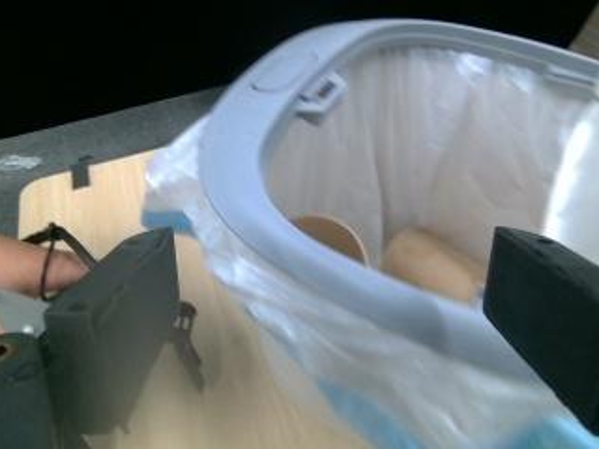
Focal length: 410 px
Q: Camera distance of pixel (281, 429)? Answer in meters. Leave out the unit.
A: 0.328
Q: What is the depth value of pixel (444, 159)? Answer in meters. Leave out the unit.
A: 0.285
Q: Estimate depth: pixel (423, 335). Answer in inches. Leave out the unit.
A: 4.9
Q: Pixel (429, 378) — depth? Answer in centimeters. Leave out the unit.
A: 13.1
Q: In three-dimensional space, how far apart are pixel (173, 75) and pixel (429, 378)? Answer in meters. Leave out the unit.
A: 1.481
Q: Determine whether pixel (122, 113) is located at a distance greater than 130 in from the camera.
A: No
